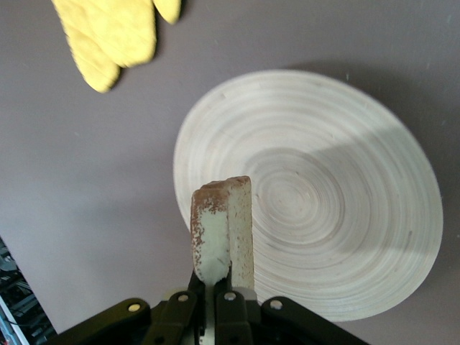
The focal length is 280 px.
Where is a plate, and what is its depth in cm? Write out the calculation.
Pixel: (347, 208)
Opposite edges: (212, 89), (411, 294)
Size in the image = sqrt((411 - 212)^2 + (294 - 89)^2) = 286 px
Physical size ≈ 30.5 cm
Distance = focal length * physical size / size in the image = 280 * 30.5 / 286 = 29.9 cm
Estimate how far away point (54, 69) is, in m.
0.517
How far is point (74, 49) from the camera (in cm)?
44.9
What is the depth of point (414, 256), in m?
0.272
